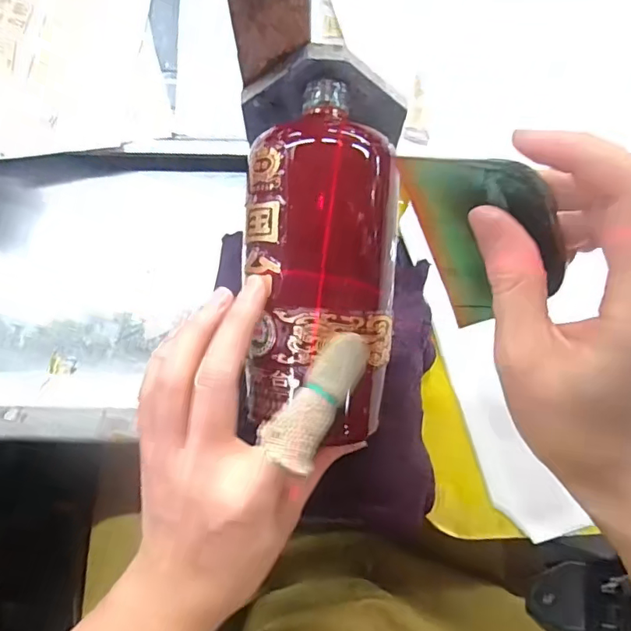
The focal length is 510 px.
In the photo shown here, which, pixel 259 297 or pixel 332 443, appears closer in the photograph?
pixel 259 297

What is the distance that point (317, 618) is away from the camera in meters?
0.346

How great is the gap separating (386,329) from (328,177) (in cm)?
8.3

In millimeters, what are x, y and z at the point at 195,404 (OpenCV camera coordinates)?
(-55, 41, 234)

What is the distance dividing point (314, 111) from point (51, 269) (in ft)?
1.239

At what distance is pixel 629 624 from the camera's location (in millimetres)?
228

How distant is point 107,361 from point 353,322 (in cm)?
19.8

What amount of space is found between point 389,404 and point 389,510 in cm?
6.2

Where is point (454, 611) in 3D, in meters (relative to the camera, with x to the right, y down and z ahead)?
(0.112, 0.239, 0.415)

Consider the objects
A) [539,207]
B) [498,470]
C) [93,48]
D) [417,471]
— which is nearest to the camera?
[539,207]

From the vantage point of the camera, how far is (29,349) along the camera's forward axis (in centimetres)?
36.1

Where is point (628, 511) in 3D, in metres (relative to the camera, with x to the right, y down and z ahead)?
(0.123, 0.077, 0.202)

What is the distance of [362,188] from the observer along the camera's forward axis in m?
0.265

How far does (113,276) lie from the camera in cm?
57.1

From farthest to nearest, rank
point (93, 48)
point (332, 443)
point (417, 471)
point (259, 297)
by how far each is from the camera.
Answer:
point (93, 48)
point (417, 471)
point (332, 443)
point (259, 297)

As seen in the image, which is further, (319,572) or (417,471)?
(319,572)

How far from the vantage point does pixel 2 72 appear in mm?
391

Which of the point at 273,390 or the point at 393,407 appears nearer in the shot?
the point at 273,390

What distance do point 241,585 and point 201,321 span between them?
0.132 m

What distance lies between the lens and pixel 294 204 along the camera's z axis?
0.248 meters

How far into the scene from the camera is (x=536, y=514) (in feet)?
1.070

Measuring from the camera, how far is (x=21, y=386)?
353mm

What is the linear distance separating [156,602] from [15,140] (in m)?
0.322
